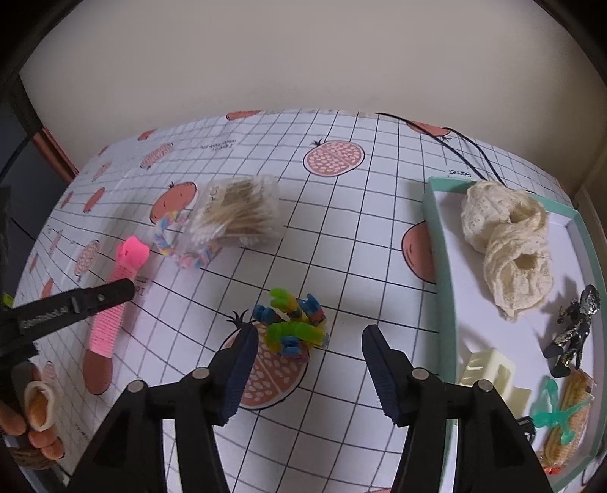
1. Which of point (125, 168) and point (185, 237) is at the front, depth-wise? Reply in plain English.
Point (185, 237), I think.
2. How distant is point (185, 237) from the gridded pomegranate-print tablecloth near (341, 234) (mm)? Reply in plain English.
About 128 mm, straight-line.
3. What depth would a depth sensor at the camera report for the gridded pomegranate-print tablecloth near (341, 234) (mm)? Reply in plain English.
Close to 185 mm.
